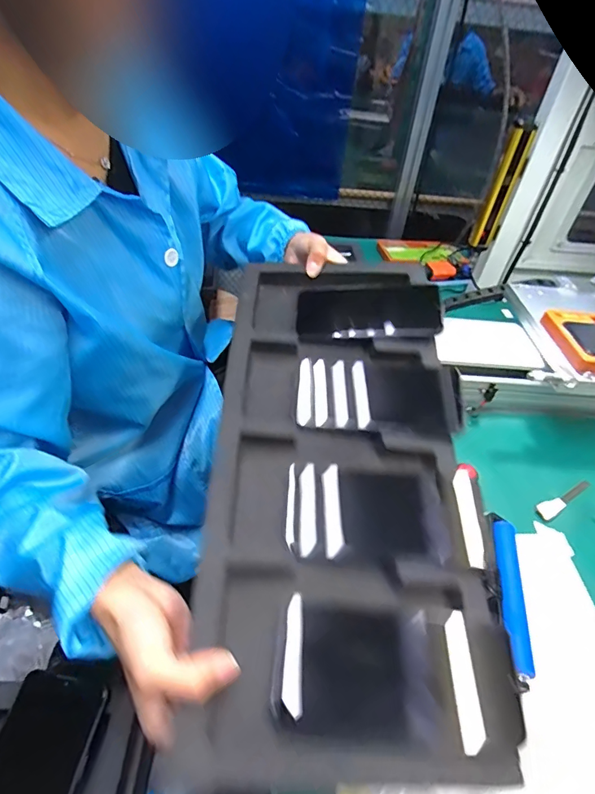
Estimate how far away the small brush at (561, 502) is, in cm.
56.2
